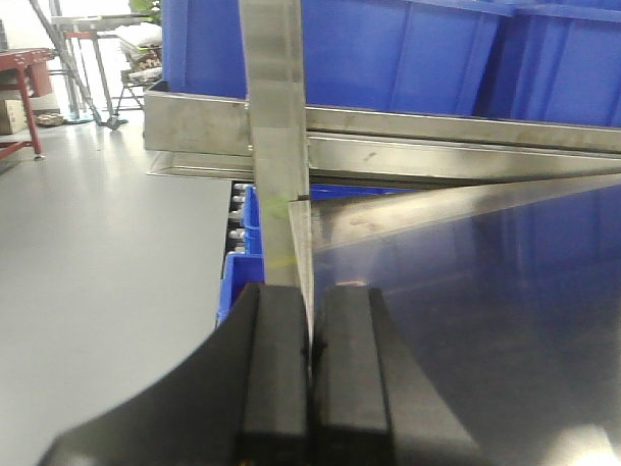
Query: Estimate the distance between the camera and the spot at pixel x=107, y=434. Report lengths in millimetres.
Result: Roughly 65 mm
Query: How far back from the lens is the spot at pixel x=303, y=78, in millimetres?
Result: Roughly 541 mm
Query: Estimate, in the real 3D scene, the distance from the spot at pixel x=265, y=67 to the spot at pixel x=107, y=434. Report lengths in millimetres.
Result: Roughly 506 mm
Query: Please tell me whether the spot at pixel x=360, y=426 or the spot at pixel x=186, y=261 is farther from the camera.
Result: The spot at pixel x=186, y=261
Query: Compute the depth of the spot at pixel x=265, y=67 in camera coordinates. Report lengths in millimetres.
Result: Roughly 529 mm
Query: farther from camera: the spot at pixel x=335, y=327 than the spot at pixel x=320, y=59? (yes/no)
Result: No
Query: Give the 3D distance separating the spot at pixel x=186, y=261 and the spot at pixel x=360, y=426. Report lengths in millimetres.
Result: Roughly 1945 mm
